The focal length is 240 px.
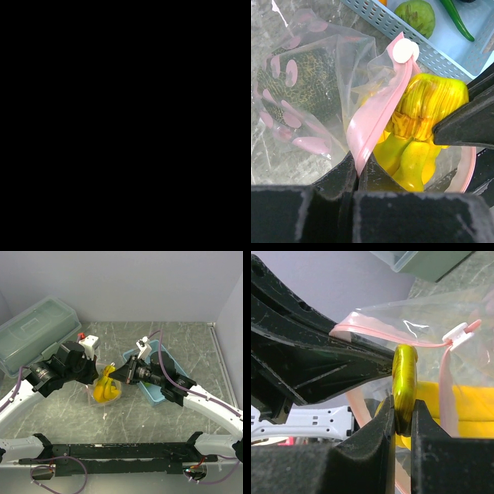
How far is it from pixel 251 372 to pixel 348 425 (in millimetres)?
317

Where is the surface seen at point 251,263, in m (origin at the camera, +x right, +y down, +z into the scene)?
(-0.072, -0.066, 0.159)

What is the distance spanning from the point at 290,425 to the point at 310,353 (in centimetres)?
32.3

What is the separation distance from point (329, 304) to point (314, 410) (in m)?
0.318

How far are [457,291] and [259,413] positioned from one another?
0.444 meters

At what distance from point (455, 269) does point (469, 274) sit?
2.10 inches

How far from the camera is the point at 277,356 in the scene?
0.175 m

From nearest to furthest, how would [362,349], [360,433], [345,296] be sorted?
[360,433], [362,349], [345,296]

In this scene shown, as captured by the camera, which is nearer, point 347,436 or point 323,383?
point 323,383

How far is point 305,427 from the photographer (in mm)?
464

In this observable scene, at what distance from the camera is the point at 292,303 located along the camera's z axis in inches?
6.77

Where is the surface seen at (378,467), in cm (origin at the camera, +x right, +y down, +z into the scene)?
(0.2, 2.7, 6.8)

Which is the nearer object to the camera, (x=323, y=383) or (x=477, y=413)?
(x=477, y=413)

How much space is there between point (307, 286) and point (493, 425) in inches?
23.06

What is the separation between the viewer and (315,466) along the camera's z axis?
37mm

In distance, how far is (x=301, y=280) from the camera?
0.625m

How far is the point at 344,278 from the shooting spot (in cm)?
64.6

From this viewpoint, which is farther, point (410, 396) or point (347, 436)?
point (347, 436)

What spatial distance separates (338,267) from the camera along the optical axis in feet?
2.066

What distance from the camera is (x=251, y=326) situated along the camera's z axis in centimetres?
14.7

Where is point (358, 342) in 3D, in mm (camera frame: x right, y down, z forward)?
(-9, -21, 177)

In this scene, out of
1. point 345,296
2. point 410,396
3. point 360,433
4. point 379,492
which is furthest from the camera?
point 345,296

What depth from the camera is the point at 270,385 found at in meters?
0.192
